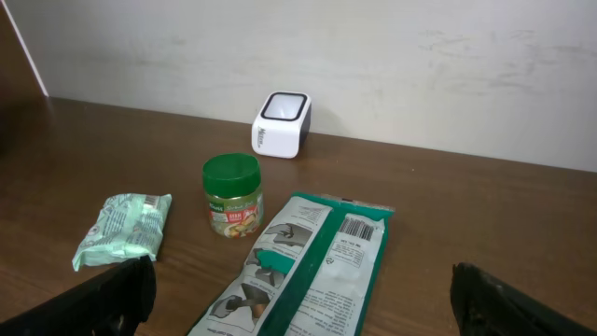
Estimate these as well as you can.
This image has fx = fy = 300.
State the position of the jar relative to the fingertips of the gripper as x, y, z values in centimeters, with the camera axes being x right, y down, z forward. -7.2, -3.0, 24.4
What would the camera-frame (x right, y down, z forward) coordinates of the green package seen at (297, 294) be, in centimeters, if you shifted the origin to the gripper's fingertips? 0.1, 8.1, 18.1
